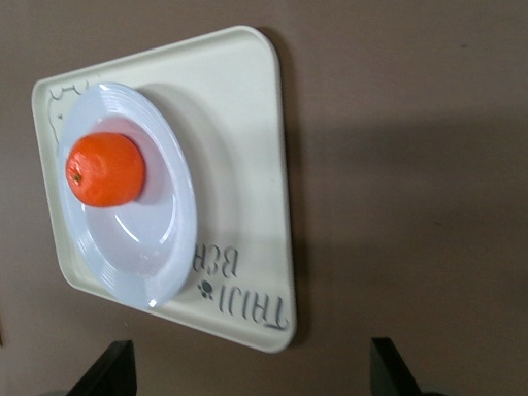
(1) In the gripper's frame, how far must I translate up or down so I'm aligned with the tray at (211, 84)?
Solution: The gripper's vertical error to the tray at (211, 84), expressed in its own frame, is 0.135 m up.
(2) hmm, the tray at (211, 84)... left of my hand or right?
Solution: Should be left.
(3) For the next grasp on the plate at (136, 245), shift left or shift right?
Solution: Going by the photo, left.
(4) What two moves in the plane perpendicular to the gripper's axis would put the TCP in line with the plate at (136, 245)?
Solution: It's 0.144 m to the left and 0.024 m down.
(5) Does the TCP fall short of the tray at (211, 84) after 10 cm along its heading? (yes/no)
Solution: Yes
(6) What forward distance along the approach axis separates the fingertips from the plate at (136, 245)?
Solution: Roughly 0.275 m ahead of the tips.
